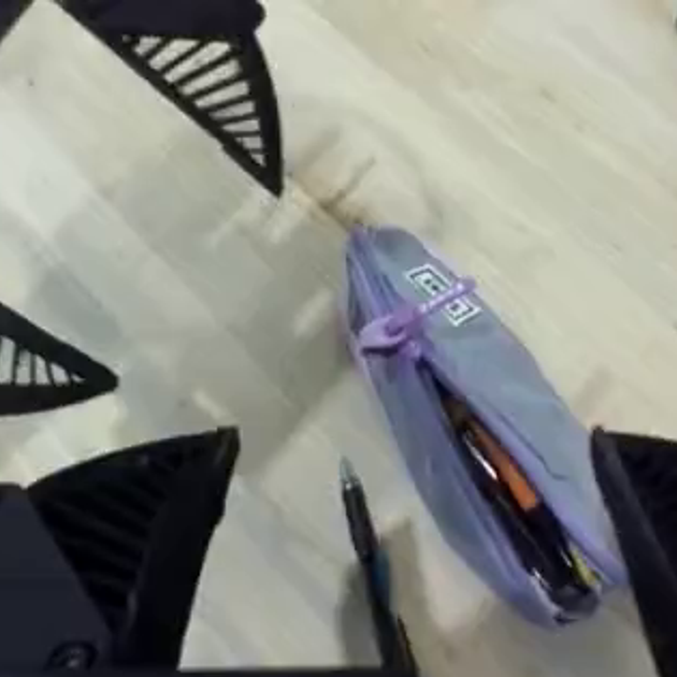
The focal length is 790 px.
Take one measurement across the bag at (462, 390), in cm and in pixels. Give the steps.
Actual size ≈ 21.9 cm
Endpoints: (369, 228), (590, 614)
Size in pixels = √((590 - 369)² + (614 - 228)²) = 445 px
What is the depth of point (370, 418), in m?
0.443
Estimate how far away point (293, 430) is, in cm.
44.7
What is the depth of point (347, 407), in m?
0.447
